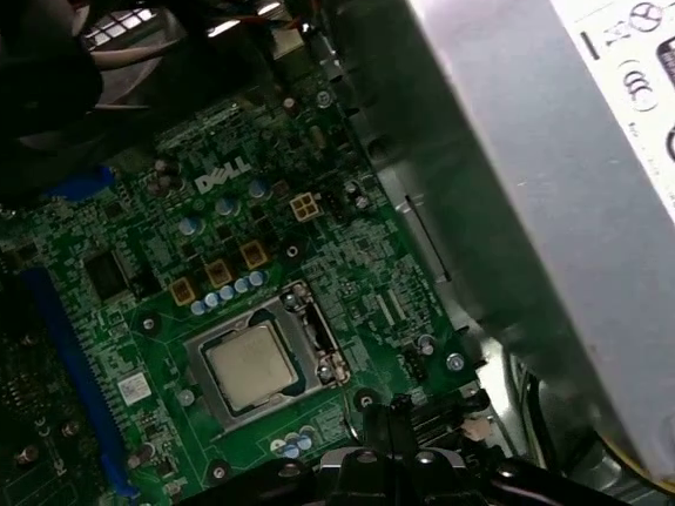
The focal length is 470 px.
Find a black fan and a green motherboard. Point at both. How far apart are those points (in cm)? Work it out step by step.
Black fan: at (44, 86), depth ≈ 11.5 cm
Green motherboard: at (242, 283), depth ≈ 20.4 cm
Difference across the image ≈ 6.6 cm
Depth difference = 20.4 − 11.5 = 8.9 cm
Total distance = √(difference across the image² + depth difference²) = √(6.6² + 8.9²) = 11.1 cm
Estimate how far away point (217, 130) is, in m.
0.215
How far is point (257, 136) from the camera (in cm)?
21.4
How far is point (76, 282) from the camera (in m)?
0.217
